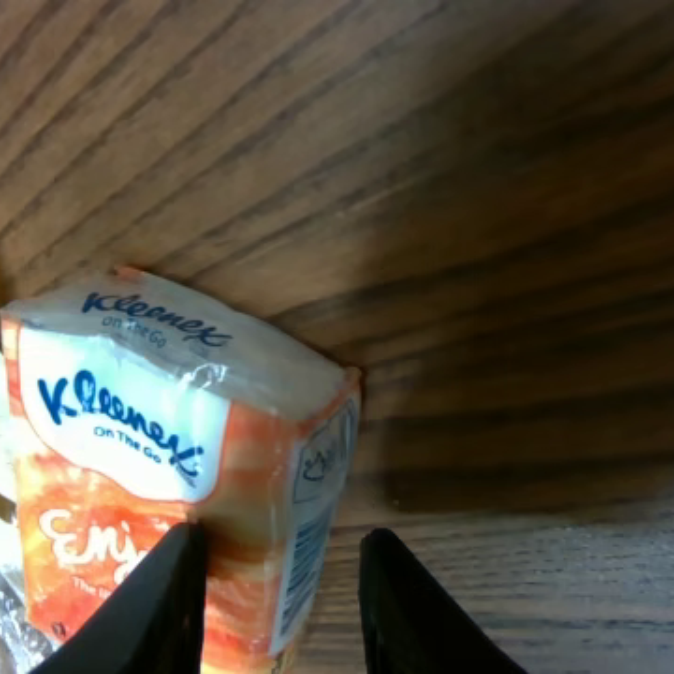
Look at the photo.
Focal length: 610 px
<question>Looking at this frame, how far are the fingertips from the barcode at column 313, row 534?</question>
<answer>0.6 cm</answer>
